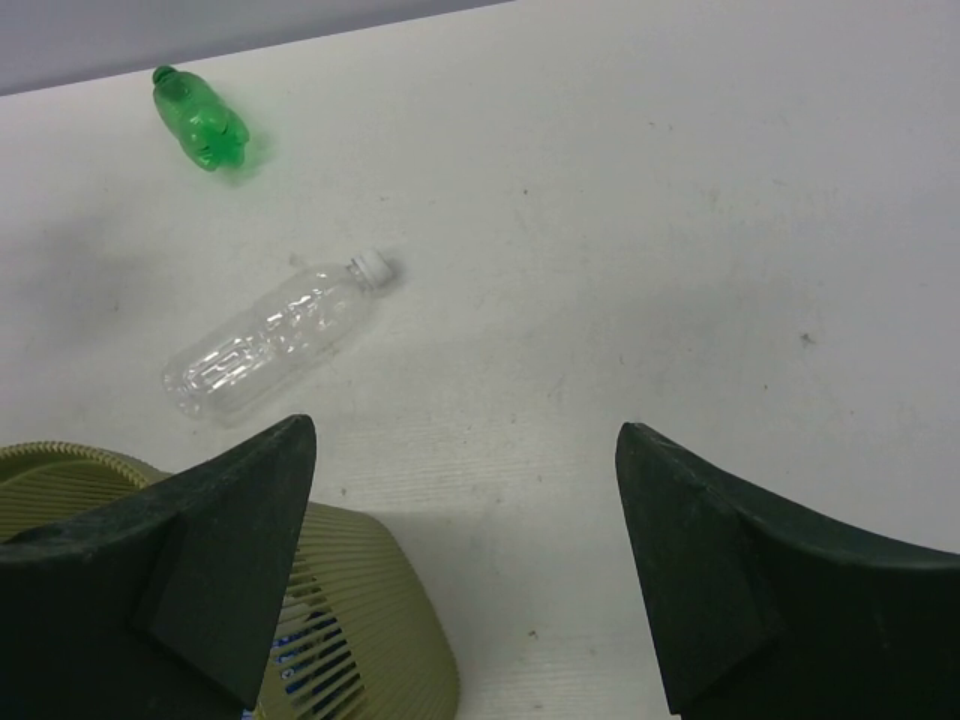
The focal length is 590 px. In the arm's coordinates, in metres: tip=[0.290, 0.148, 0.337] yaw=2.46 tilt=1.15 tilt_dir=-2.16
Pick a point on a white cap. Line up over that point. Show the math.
White cap: pixel (378, 273)
Spot straight below the gripper: (551, 492)
Error right in the image: about -0.140 m
Error up in the image: about 0.182 m
Image right, in the arm's axes = (cos(yaw), sin(yaw)) = (cos(2.46), sin(2.46)) = (-0.777, 0.630)
Image up, in the arm's axes = (-sin(yaw), cos(yaw)) = (-0.630, -0.777)
Move = error right * image right + error up * image up = -0.140 * (-0.777, 0.630) + 0.182 * (-0.630, -0.777) = (-0.006, -0.230) m
New position = tip + move = (0.290, 0.148) + (-0.006, -0.230) = (0.284, -0.082) m
Distance to move = sqrt((-0.006)^2 + (-0.230)^2) = 0.230 m
Already lined up (within 0.02 m)? 0.230 >= 0.02, so no
